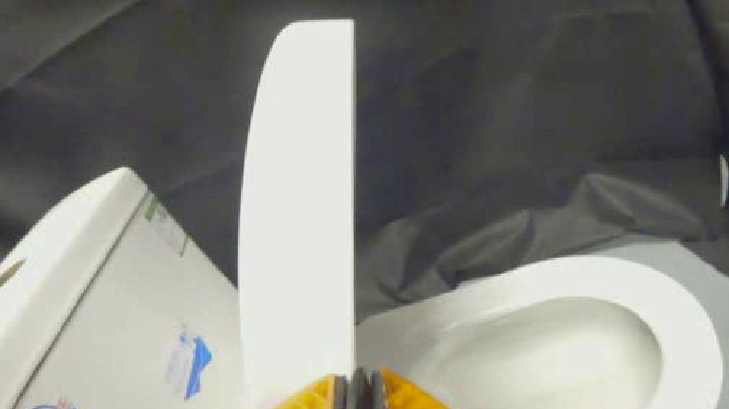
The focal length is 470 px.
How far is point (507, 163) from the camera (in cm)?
105.8
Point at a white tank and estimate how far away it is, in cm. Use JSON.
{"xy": [57, 348], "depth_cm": 25.9}
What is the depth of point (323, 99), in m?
0.166
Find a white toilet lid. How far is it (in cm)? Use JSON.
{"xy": [296, 202], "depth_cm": 15.0}
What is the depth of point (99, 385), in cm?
27.8
